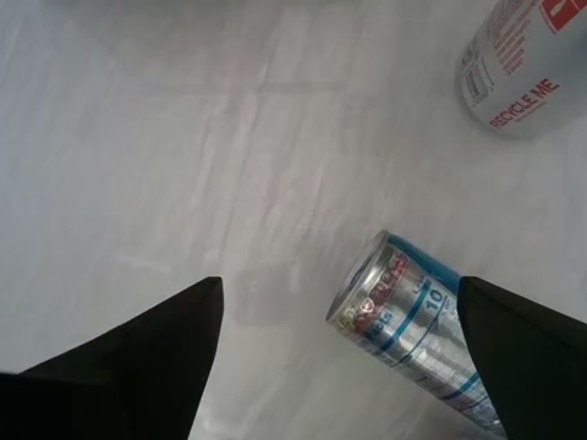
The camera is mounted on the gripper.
Does the spot at column 311, row 231 sit beyond the 0.1 metres mark from the camera? True or false? -> True
Does the spot at column 184, row 149 sit beyond the 0.17 metres mark from the camera? True or false? -> True
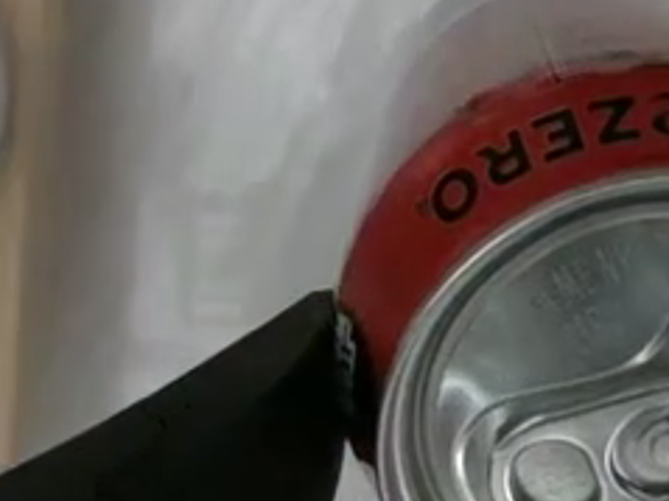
Does the spot at column 96, row 152 sit beyond the 0.1 metres mark from the camera? True or false? -> True
Does the spot at column 9, row 197 sit beyond the 0.09 metres mark from the camera? True or false? -> True
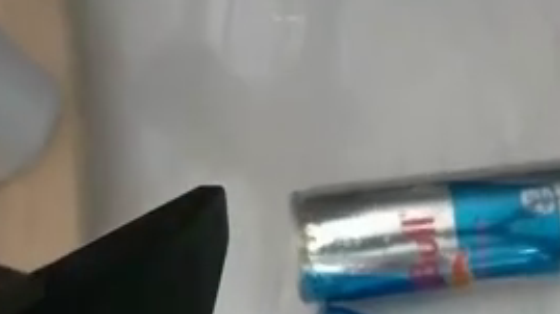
Does the spot at column 205, row 171 sit beyond the 0.6 metres mark from the camera? True or false? -> False
Does the spot at column 490, row 63 sit beyond the 0.6 metres mark from the camera? True or false? -> False
